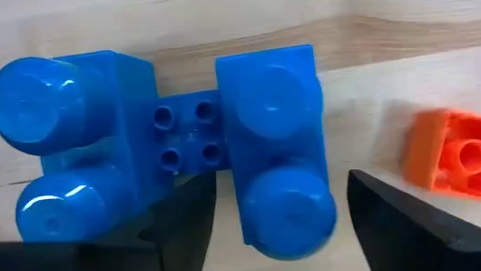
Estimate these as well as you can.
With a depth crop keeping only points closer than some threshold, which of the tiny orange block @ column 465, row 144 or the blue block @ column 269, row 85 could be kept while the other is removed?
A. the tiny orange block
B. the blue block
B. the blue block
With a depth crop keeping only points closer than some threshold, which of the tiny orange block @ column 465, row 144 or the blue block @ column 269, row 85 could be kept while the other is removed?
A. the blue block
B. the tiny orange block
A. the blue block
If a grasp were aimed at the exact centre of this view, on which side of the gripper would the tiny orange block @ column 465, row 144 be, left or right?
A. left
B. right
B. right
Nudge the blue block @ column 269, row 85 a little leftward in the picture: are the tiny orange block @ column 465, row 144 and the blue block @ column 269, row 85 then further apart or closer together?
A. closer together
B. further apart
B. further apart
